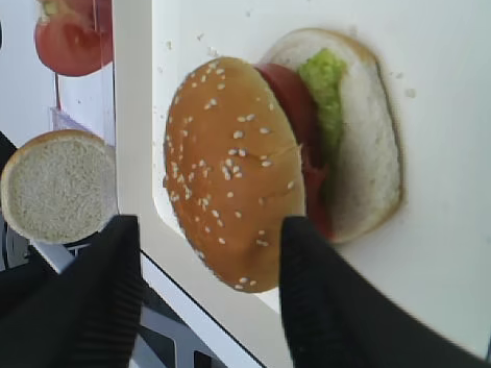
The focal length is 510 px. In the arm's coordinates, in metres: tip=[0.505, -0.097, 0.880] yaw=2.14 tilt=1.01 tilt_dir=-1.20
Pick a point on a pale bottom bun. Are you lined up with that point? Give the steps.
Pale bottom bun: pixel (374, 142)
Where the gripper would land if it went straight down: (465, 178)
Gap right in the image ~ -0.028 m
Gap up in the image ~ 0.008 m
Image right, in the arm's axes = (cos(yaw), sin(yaw)) = (cos(2.14), sin(2.14)) = (-0.539, 0.842)
Image up, in the arm's axes = (-sin(yaw), cos(yaw)) = (-0.842, -0.539)
Move = gap right * image right + gap up * image up = -0.028 * (-0.539, 0.842) + 0.008 * (-0.842, -0.539) = (0.008, -0.028) m
Goal = tip + move = (0.505, -0.097) + (0.008, -0.028) = (0.513, -0.125) m
Distance to move = sqrt(0.008**2 + (-0.028)**2) = 0.029 m
Lined up (within 0.02 m)? 0.029 >= 0.02, so no
